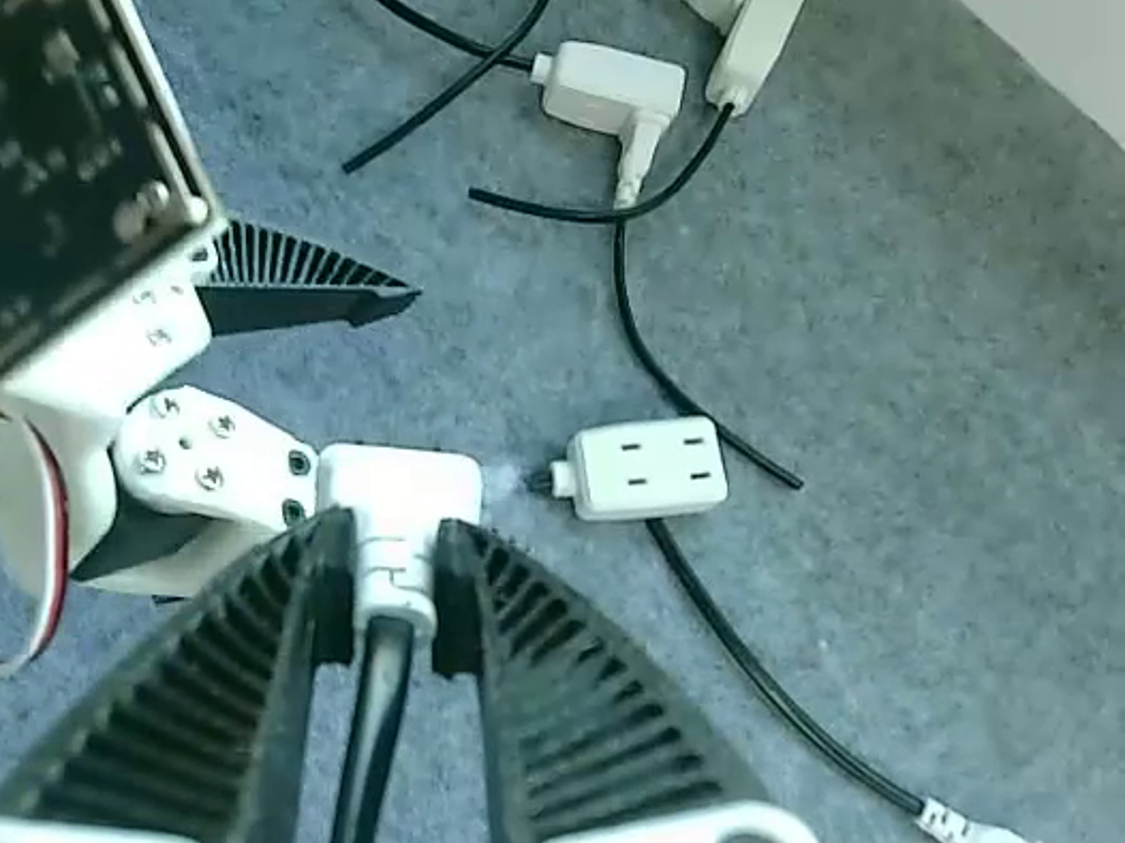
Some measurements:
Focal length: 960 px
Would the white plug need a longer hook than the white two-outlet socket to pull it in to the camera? no
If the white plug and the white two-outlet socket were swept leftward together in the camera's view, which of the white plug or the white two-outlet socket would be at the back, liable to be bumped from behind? the white two-outlet socket
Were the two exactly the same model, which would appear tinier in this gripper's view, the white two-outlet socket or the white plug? the white two-outlet socket
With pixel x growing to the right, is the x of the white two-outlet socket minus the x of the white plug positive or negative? positive
